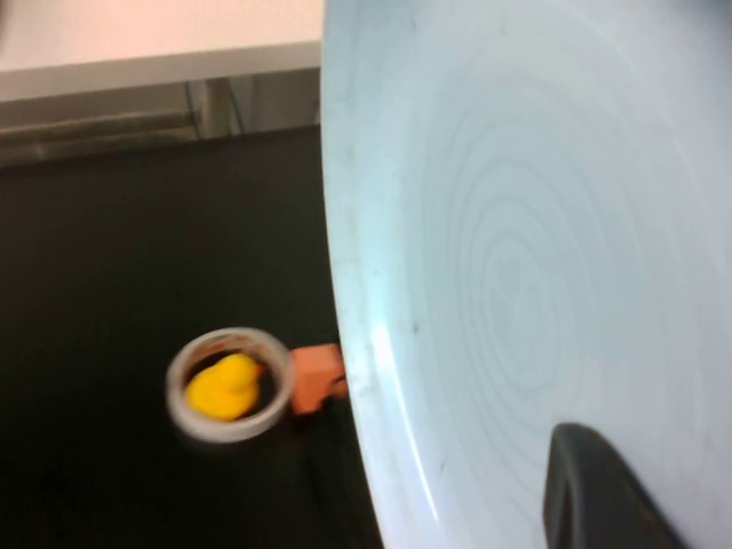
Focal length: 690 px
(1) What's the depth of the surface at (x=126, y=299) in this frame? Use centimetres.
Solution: ~58.5 centimetres
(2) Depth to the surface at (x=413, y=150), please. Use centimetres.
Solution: ~20.1 centimetres
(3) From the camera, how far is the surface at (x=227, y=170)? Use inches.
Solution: ~27.7 inches
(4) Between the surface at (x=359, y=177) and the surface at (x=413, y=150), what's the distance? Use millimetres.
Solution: ~30 millimetres
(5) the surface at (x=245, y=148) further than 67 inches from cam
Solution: No
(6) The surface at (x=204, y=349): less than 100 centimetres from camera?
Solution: Yes
